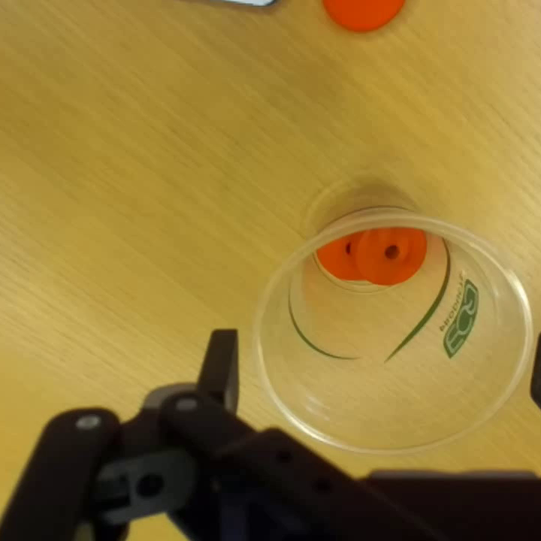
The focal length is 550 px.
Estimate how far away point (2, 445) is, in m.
0.362
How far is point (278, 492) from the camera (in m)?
0.083
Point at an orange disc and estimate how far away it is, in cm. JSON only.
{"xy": [390, 249], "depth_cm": 27.8}
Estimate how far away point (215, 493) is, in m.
0.098
